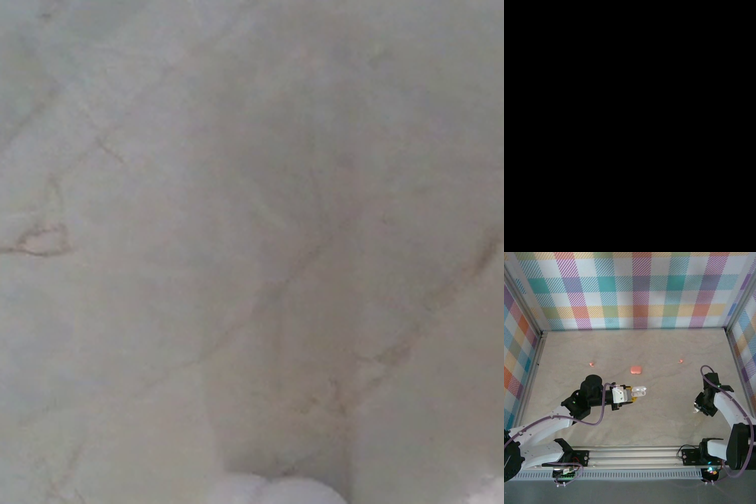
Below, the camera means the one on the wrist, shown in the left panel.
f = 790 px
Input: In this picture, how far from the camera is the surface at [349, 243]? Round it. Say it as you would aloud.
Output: eleven centimetres
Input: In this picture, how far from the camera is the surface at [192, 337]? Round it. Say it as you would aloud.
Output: twelve centimetres
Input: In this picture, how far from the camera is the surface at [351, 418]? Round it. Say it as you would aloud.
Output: eleven centimetres
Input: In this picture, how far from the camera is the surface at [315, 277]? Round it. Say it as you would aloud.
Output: eleven centimetres
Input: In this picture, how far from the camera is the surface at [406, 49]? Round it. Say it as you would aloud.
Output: ten centimetres
